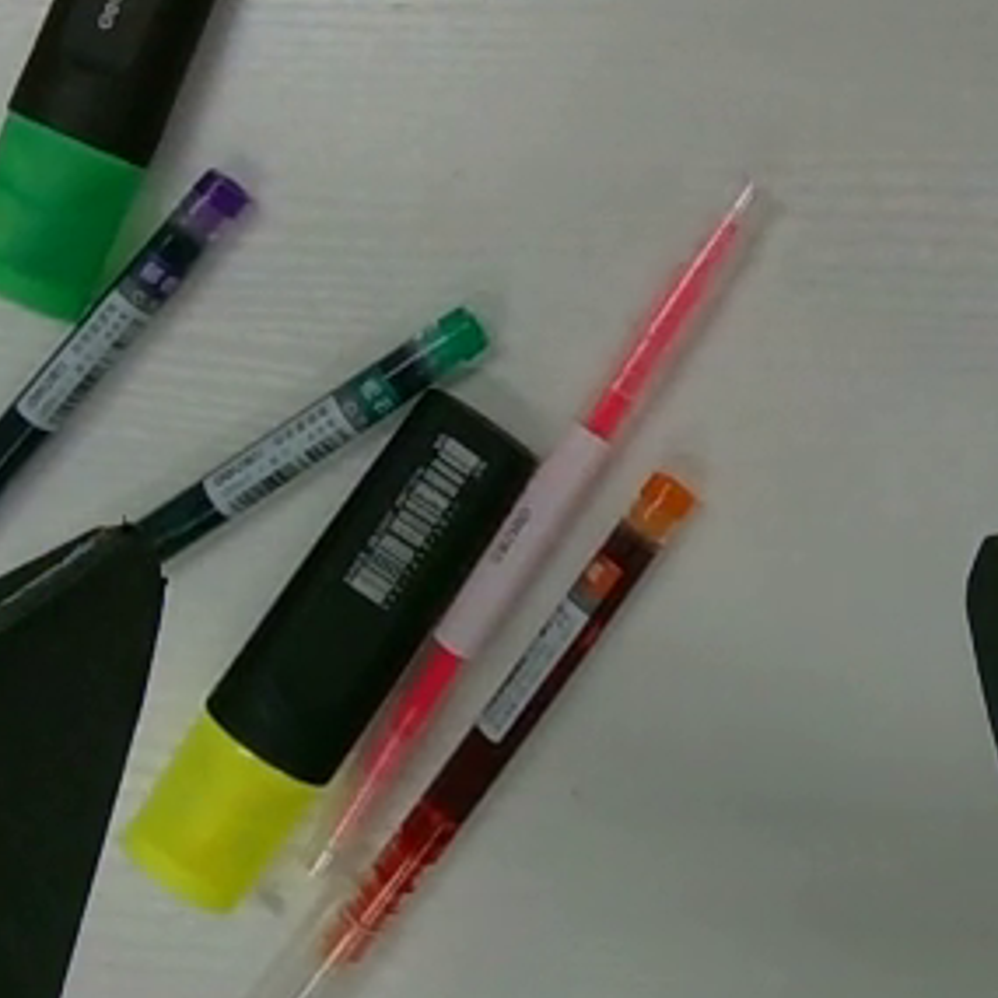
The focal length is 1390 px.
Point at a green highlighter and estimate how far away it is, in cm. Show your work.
Position in the image: (96, 92)
Edges: (52, 2), (189, 56)
Size in pixels = sqrt((189 - 52)^2 + (56 - 2)^2) = 147 px
Actual size: about 2.6 cm
Depth = focal length * actual size / size in pixels = 1390 * 2.6 / 147 = 24.6 cm
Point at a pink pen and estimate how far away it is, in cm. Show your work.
Position in the image: (548, 506)
Edges: (311, 869), (753, 187)
Size in pixels = sqrt((753 - 311)^2 + (869 - 187)^2) = 813 px
Actual size: about 15.2 cm
Depth = focal length * actual size / size in pixels = 1390 * 15.2 / 813 = 26.0 cm
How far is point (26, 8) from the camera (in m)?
0.256
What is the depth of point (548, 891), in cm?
26.1
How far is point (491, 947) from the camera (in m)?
0.262
